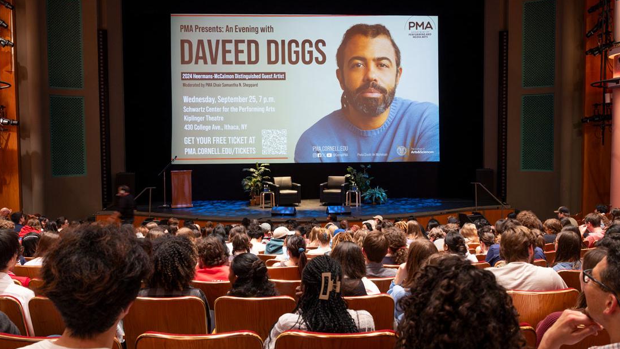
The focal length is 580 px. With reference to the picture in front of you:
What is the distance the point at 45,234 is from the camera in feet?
15.9

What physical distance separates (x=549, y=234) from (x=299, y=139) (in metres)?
8.14

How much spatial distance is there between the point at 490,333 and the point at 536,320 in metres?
1.96

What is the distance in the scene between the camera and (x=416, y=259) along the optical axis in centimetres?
339

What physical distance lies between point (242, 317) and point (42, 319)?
996mm

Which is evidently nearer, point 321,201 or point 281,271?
point 281,271

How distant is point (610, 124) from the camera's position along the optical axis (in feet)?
39.2

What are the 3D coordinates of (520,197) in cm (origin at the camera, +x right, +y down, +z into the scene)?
(490, 52, 1319)

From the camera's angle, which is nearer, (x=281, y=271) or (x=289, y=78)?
(x=281, y=271)

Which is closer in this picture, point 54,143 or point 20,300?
point 20,300

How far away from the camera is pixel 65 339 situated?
1.51 metres

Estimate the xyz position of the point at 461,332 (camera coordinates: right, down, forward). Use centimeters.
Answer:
(34, 35, 128)

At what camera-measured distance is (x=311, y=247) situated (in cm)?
652

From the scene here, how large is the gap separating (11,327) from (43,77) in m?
11.3

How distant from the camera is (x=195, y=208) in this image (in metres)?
13.3

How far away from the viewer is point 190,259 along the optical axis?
3.18 meters

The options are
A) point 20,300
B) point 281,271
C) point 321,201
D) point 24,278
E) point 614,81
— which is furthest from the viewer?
point 321,201

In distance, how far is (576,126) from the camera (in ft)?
40.4

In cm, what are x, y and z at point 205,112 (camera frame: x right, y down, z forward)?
(-247, -148, 1390)

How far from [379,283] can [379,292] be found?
29 centimetres

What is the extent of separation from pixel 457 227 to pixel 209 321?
15.0 ft

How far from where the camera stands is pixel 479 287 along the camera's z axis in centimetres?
132

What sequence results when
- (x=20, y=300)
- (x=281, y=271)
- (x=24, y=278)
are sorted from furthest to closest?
(x=281, y=271) → (x=24, y=278) → (x=20, y=300)
